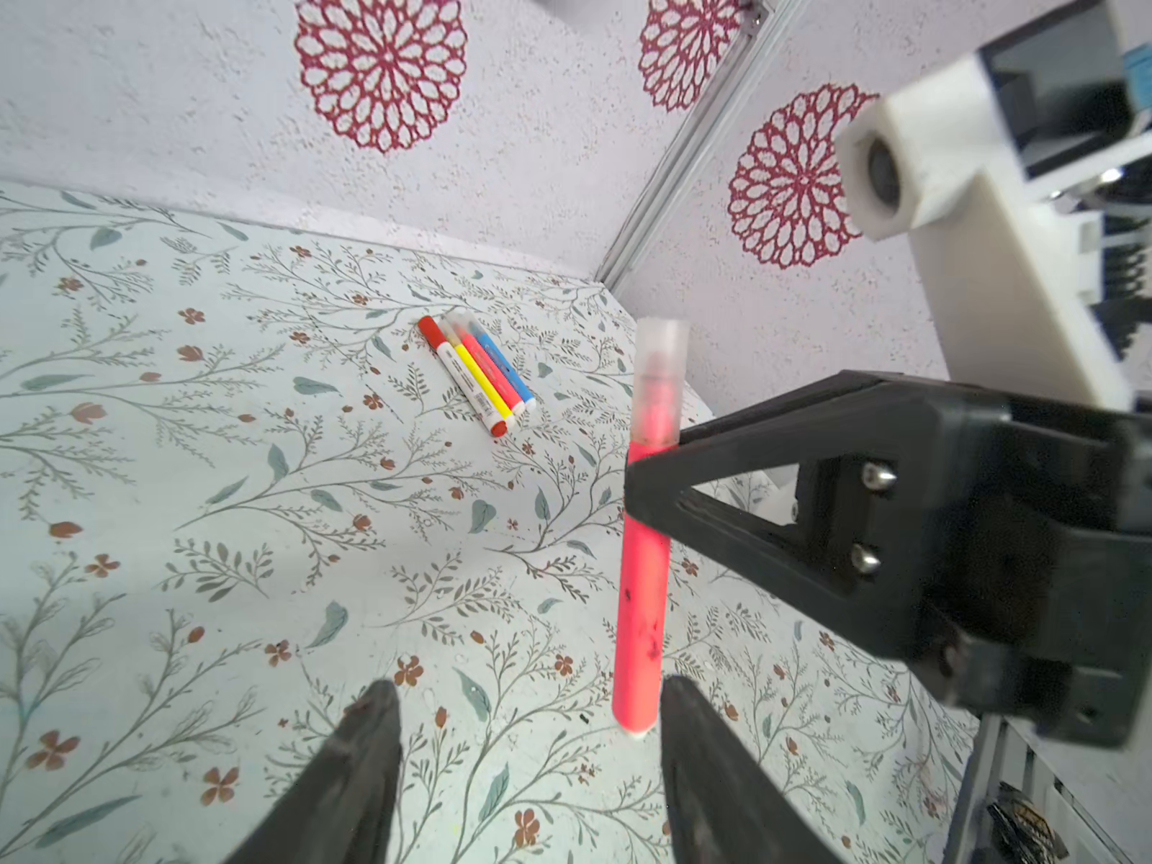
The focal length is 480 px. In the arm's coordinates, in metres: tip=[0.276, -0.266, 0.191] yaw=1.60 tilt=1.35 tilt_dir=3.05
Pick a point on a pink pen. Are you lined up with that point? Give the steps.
Pink pen: at (639, 598)
Going straight down, the gripper lands: below the image
Offset right in the image: about 0.051 m
Offset up in the image: about 0.048 m
Image right, in the arm's axes = (cos(yaw), sin(yaw)) = (cos(1.60), sin(1.60)) = (-0.029, 1.000)
Image up, in the arm's axes = (-sin(yaw), cos(yaw)) = (-1.000, -0.029)
Move = offset right * image right + offset up * image up = 0.051 * (-0.029, 1.000) + 0.048 * (-1.000, -0.029) = (-0.049, 0.050) m
Goal = tip + move = (0.276, -0.266) + (-0.049, 0.050) = (0.227, -0.216) m
Distance to move = sqrt((-0.049)^2 + 0.050^2) = 0.070 m
Lined up (within 0.02 m)? 0.070 >= 0.02, so no
